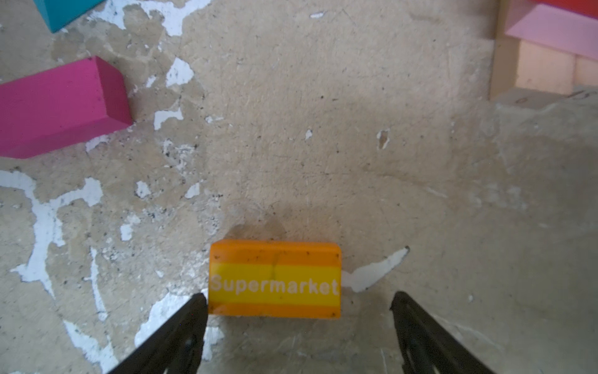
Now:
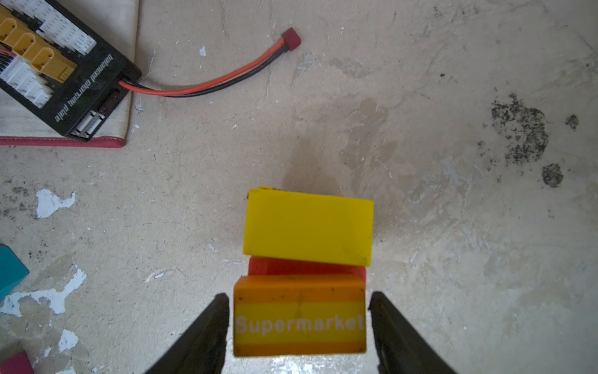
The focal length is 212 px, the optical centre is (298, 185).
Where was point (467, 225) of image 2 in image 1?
out of view
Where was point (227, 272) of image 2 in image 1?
[415, 31]
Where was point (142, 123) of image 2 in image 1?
out of view
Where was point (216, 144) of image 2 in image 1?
out of view
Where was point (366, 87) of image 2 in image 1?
out of view
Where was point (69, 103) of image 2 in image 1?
out of view
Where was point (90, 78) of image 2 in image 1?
out of view
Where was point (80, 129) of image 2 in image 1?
out of view
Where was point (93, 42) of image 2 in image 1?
out of view
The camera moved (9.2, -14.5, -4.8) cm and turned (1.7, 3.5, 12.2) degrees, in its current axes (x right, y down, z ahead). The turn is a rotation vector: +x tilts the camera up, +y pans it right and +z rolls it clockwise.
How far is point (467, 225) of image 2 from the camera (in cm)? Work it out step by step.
Same point in image 1: out of view, so can't triangulate
Depth by eye ≈ 17.0 cm
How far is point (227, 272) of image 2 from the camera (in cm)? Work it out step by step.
Same point in image 1: (415, 31)
Lens distortion: small, but non-square pixels can throw off triangulation
Depth by eye ≈ 16.3 cm
